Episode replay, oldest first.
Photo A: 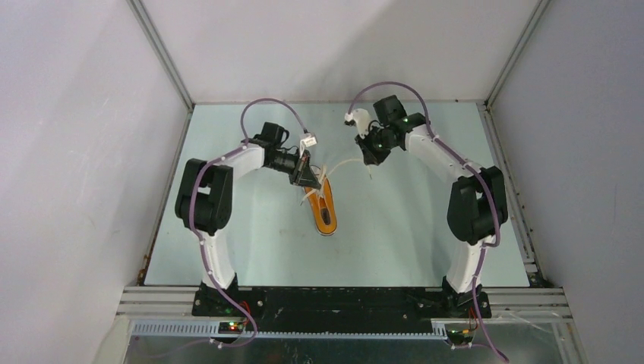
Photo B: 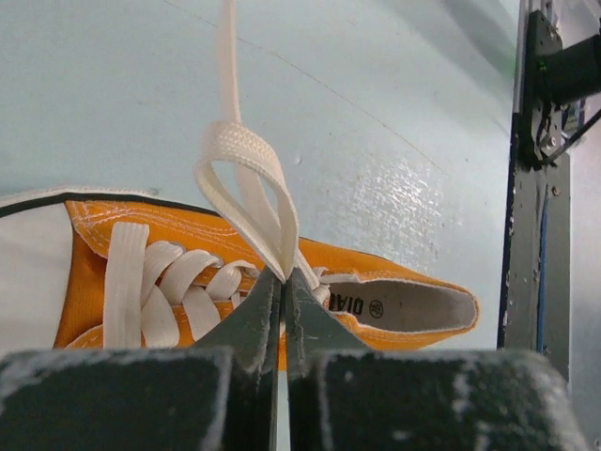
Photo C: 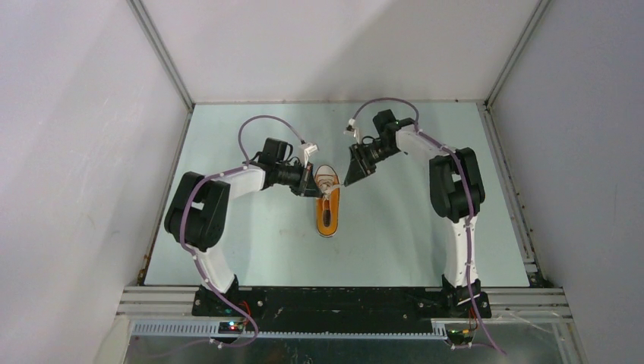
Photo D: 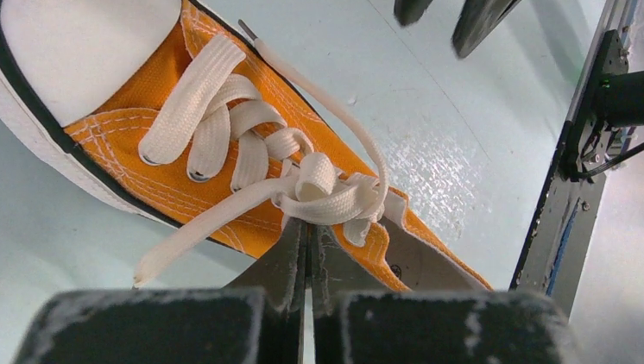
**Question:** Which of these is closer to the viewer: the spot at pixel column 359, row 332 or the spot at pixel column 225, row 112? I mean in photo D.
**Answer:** The spot at pixel column 359, row 332.

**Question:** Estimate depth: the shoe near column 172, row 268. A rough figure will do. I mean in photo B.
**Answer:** Approx. 15 cm.

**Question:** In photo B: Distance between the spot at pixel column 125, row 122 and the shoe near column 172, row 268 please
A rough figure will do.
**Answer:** Approx. 9 cm.

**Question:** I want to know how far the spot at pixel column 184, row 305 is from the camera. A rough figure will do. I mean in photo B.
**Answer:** Approx. 15 cm.

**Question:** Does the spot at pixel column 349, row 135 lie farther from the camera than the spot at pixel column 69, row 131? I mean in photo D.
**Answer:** Yes.

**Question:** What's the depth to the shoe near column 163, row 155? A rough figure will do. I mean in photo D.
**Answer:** Approx. 11 cm.

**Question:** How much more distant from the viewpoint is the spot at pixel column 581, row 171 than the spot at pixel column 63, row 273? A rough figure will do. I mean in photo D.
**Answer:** Approx. 27 cm.

